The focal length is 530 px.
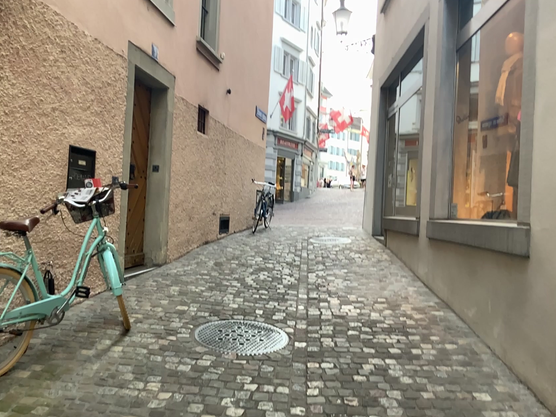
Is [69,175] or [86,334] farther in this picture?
[69,175]

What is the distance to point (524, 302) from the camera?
10.8 feet

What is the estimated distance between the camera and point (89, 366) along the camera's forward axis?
10.3 feet

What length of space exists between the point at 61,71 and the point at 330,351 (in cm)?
283

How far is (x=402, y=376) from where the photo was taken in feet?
10.7

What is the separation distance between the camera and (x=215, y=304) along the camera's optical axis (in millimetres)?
4641

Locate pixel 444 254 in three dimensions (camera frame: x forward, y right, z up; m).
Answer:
(5.01, 1.56, -0.43)

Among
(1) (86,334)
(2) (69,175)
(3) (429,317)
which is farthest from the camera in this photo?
(3) (429,317)

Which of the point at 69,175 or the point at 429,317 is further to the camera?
the point at 429,317

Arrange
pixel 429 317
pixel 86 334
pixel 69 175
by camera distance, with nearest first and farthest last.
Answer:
pixel 86 334, pixel 69 175, pixel 429 317

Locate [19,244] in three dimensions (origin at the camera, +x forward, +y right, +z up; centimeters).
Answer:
(328, -162, -23)

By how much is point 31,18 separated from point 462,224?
11.9ft

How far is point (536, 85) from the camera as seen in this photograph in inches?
127

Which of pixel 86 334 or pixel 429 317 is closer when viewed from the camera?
pixel 86 334

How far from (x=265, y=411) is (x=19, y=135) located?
235 centimetres

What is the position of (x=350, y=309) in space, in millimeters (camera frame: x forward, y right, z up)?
(4684, 632, -886)

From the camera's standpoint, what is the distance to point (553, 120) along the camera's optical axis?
2.99 m

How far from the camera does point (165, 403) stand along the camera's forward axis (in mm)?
2751

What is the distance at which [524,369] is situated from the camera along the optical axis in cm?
322

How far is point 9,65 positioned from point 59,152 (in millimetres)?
811

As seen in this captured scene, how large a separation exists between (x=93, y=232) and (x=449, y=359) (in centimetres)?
254

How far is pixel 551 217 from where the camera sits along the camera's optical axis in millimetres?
2960

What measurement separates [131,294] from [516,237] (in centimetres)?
325
